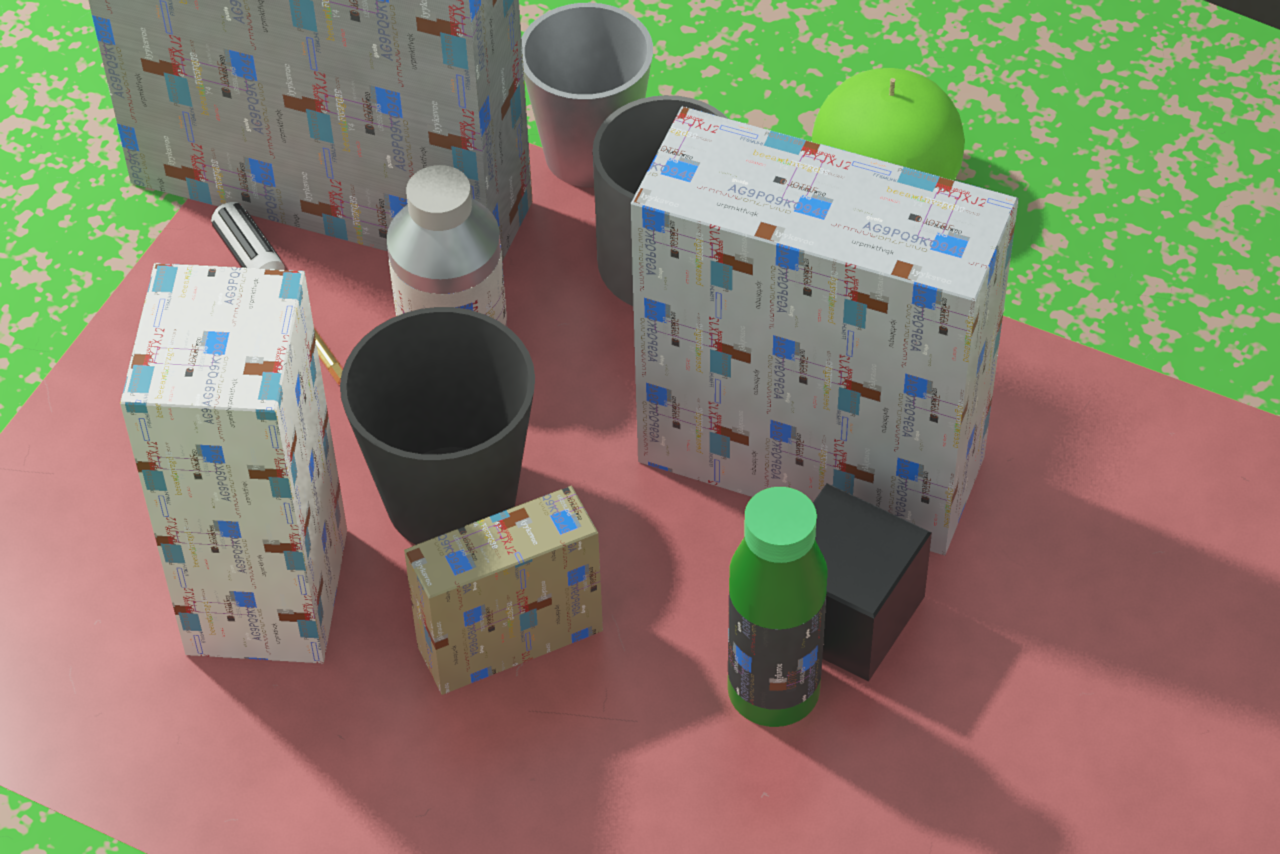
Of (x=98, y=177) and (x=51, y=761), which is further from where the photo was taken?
(x=98, y=177)

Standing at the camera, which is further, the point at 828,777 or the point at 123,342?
the point at 123,342

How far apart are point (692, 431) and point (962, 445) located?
0.133 metres

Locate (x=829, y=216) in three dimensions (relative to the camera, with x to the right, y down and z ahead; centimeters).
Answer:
(8.1, -9.0, 123.7)

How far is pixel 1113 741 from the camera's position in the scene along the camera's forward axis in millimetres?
1294

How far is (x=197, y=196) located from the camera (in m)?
1.496

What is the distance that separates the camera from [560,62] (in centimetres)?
149.4

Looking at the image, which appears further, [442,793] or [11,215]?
[11,215]

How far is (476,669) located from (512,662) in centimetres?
1.8

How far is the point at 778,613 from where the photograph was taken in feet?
4.028

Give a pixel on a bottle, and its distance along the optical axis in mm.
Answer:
(445,248), 1360 mm

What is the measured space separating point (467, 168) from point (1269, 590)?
432 millimetres

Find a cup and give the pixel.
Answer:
[582,66]

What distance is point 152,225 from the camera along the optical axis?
149.1 centimetres

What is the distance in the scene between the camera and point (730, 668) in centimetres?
128.9

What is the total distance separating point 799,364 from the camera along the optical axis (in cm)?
128.6

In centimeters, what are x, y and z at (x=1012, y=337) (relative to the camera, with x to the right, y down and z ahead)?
(18.6, -4.5, 143.6)

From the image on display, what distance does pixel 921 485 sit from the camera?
1.320 m

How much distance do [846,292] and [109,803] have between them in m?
0.398
